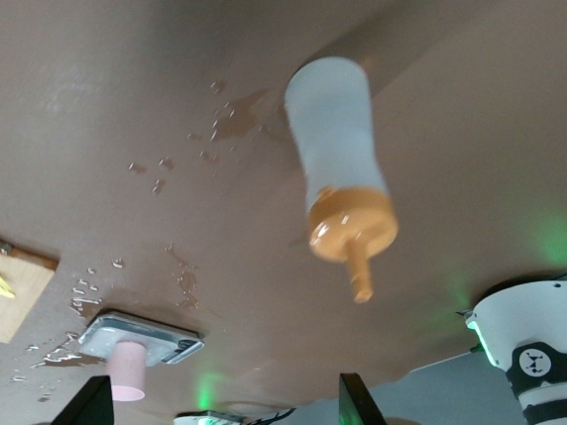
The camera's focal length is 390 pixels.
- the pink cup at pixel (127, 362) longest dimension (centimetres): 9.5
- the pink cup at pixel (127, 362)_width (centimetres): 6.1
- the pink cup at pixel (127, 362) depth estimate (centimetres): 64.7
